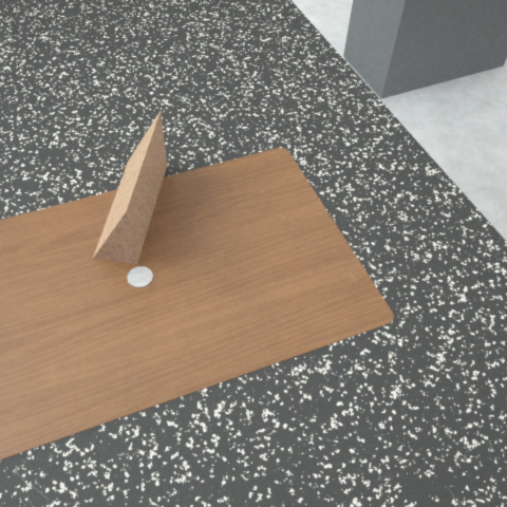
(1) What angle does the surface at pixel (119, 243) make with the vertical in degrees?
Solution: 0 degrees
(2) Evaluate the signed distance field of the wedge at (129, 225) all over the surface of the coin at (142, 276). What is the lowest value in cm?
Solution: 0.4 centimetres
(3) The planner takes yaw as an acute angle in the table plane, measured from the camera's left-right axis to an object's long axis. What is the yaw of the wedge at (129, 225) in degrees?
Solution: 83 degrees
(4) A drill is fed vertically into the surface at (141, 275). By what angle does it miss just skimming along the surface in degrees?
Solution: 90 degrees
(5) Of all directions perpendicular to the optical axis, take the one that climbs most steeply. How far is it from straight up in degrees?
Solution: 52 degrees
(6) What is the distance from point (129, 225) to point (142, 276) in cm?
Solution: 5.0 centimetres
